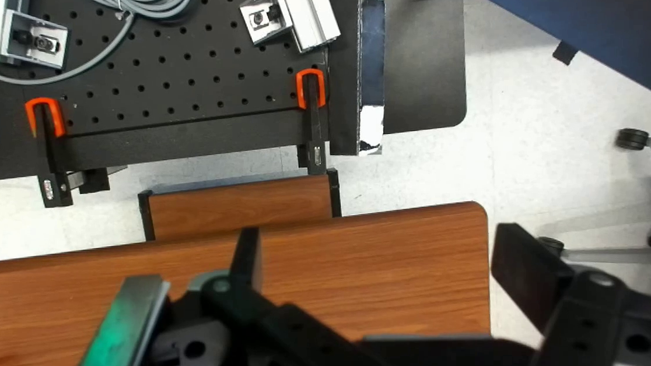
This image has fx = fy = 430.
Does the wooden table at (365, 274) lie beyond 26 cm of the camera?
yep
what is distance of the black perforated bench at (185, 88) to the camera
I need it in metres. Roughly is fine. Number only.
0.40
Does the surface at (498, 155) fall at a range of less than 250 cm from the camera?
yep
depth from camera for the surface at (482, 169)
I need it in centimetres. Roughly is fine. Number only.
122
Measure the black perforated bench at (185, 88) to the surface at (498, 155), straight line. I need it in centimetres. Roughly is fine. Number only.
102
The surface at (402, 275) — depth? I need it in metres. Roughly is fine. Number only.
0.45
